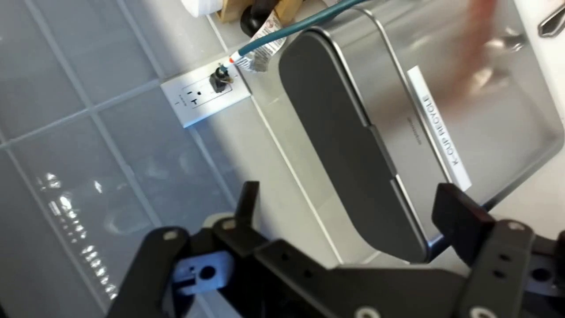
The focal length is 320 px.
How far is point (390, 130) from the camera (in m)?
0.269
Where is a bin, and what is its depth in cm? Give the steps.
Pixel: (340, 145)
Opposite edges: (324, 167), (536, 61)
Apparent size = √((536 - 324)² + (167 - 61)²) = 237 px
True size ≈ 24.7 cm
Distance = focal length × true size / apparent size = 320 × 24.7 / 237 = 33.4 cm
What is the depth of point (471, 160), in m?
0.298
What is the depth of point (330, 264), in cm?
52.8
